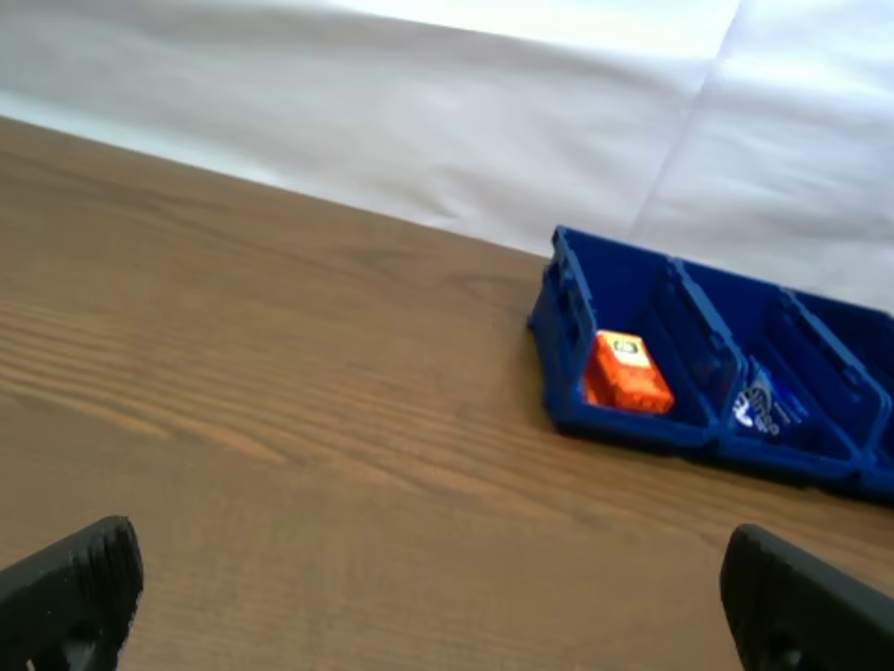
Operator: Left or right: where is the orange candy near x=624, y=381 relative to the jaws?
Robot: Hmm, right.
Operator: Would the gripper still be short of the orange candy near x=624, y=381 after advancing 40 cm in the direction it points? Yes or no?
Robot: no
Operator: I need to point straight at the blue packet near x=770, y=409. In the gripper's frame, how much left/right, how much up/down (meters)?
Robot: In the tool frame, pointing the fingers straight at the blue packet near x=770, y=409 calls for a shift of 0.225 m right and 0.157 m down.
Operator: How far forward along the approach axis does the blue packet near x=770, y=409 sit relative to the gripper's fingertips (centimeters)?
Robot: About 29.5 cm, forward only.
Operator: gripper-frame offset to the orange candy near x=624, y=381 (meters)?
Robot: Go 0.113 m right, 0.122 m down and 0.268 m forward.
